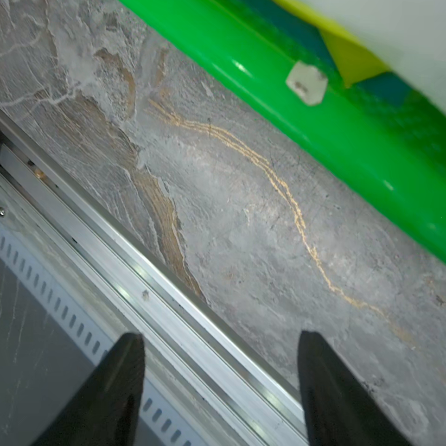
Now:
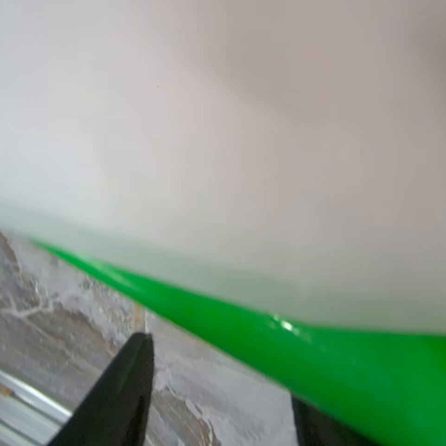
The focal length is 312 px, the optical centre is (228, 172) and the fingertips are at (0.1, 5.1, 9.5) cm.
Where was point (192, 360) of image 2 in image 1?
[165, 139]
